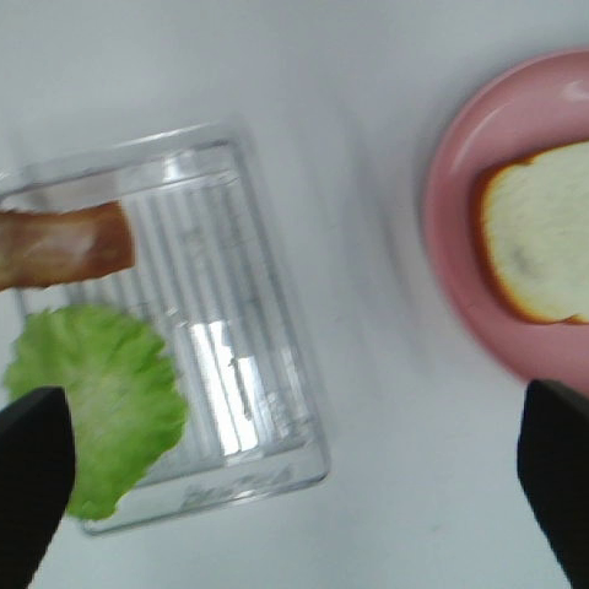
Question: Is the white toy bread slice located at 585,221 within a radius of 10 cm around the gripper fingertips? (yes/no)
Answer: no

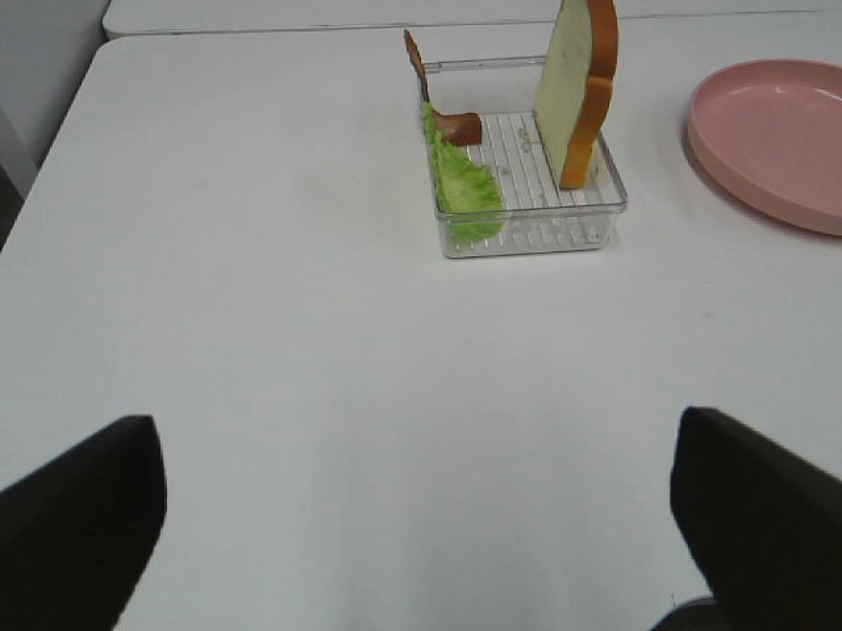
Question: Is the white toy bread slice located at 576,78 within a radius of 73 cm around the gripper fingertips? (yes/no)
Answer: yes

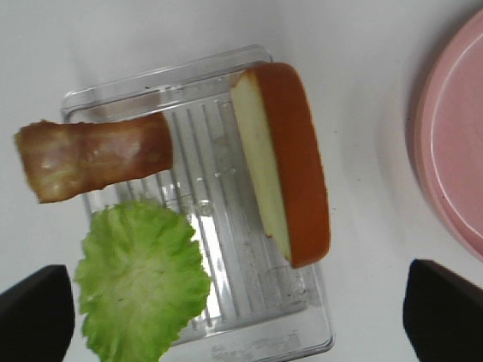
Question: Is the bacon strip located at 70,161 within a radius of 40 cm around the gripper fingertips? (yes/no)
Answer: yes

